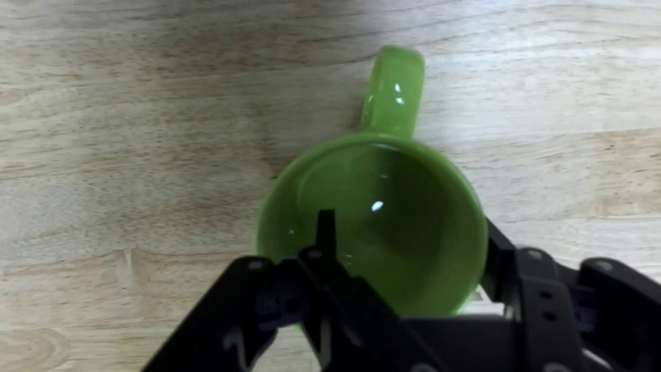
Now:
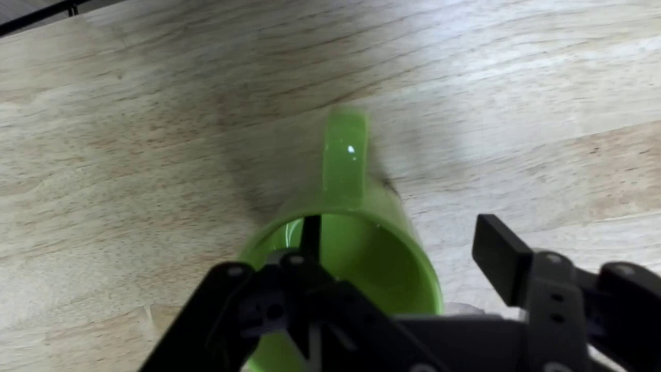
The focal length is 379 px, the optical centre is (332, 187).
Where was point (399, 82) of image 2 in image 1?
[435, 49]
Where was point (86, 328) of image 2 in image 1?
[53, 266]
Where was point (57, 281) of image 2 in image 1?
[27, 211]
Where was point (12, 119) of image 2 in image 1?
[3, 20]
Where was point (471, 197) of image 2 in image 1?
[486, 177]
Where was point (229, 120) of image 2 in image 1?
[252, 60]
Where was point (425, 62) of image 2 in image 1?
[464, 33]
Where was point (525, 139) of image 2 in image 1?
[547, 126]
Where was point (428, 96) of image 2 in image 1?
[461, 68]
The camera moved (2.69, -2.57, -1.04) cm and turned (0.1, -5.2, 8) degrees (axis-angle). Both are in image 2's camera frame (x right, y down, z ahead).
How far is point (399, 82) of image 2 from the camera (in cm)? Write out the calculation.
Same point in image 1: (435, 49)
Lens distortion: small
Corrected for the turn = (435, 49) rotated by (-0.1, 5.2, -8) degrees = (452, 30)
Parallax in x = 452 - 399 = 53 px
Pixels from centre = 452 - 332 = 120 px
Depth = (focal length × move right - pixels from centre × move ahead) / parallax = (379 × 2.69 - 120 × (-1.04)) / 53 = (1019.51 - (-124.8)) / 53 = 1144.31 / 53 = 21.6 cm
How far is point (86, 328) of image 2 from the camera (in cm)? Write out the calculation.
Same point in image 1: (53, 266)
Lens distortion: small
Corrected for the turn = (53, 266) rotated by (-0.1, 5.2, -8) degrees = (115, 296)
Parallax in y = 296 - 328 = -32 px
Pixels from centre = 296 - 187 = 109 px
Depth = (focal length × move down - pixels from centre × move ahead) / parallax = (379 × (-2.57) - 109 × (-1.04)) / (-32) = (-974.03 - (-113.36)) / (-32) = -860.67 / (-32) = 26.9 cm
